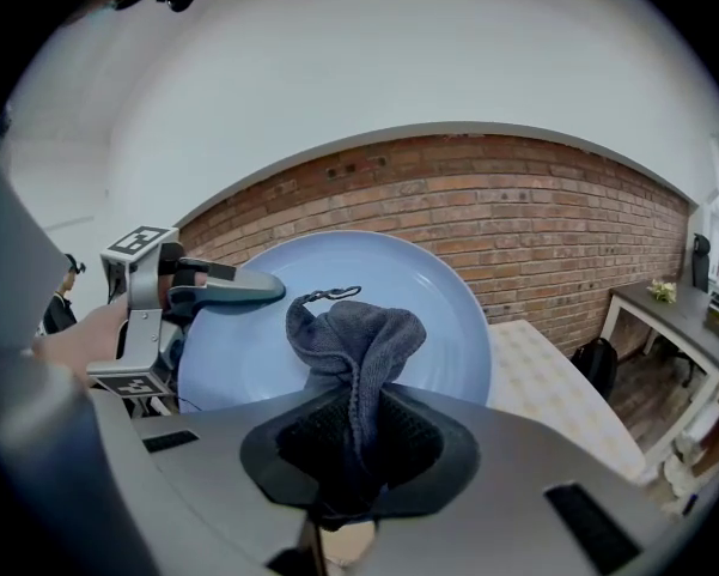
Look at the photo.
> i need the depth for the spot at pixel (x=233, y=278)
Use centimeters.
~15.4 centimeters
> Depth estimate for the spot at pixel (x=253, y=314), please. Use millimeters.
~177 millimeters
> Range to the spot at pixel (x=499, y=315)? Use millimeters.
~736 millimeters
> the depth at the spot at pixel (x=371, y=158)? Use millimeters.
~622 millimeters
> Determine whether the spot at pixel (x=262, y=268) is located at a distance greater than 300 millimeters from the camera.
no
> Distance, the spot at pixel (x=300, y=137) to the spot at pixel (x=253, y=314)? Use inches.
~26.0 inches
